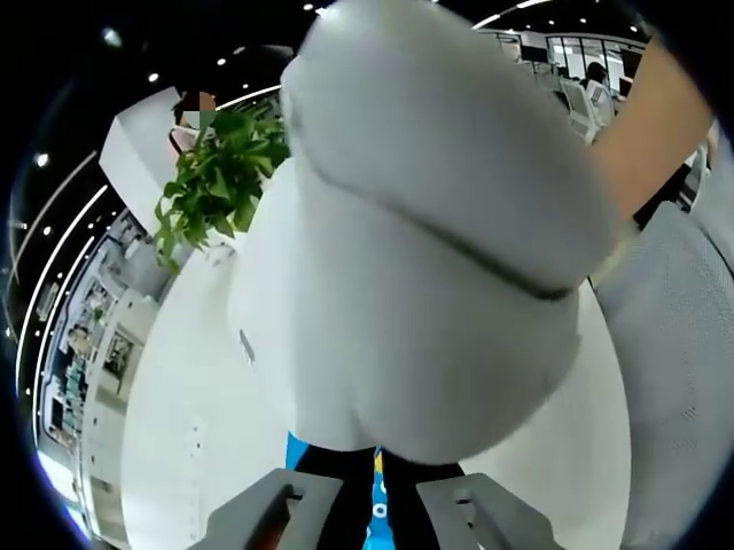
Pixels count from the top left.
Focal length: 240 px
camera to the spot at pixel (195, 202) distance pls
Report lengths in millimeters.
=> 329 millimeters.
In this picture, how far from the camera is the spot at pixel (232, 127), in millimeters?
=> 321 millimeters.
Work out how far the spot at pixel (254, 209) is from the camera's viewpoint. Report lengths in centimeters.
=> 39.6 centimeters.
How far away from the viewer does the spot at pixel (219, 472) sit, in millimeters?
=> 230 millimeters.
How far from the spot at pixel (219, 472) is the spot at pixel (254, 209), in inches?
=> 18.3 inches.
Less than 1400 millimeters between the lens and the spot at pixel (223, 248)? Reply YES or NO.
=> YES.
